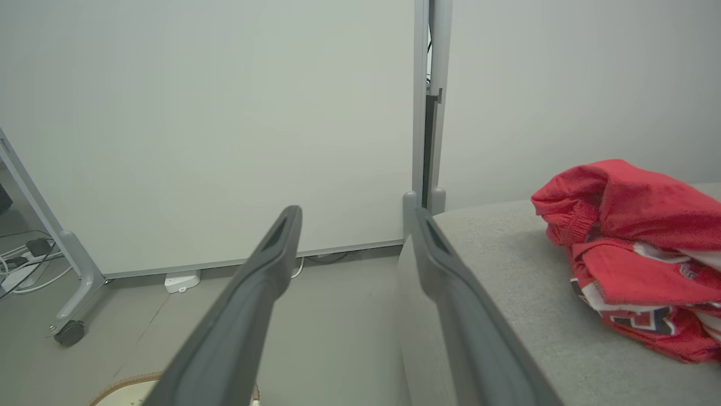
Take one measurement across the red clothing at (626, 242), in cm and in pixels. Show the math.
Physical size ≈ 15.4 cm
Endpoints: (626, 162), (626, 336)
Size in the image = 336 − 162 = 174 px
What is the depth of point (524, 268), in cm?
31.5
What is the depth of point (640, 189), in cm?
21.6
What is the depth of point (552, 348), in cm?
23.4
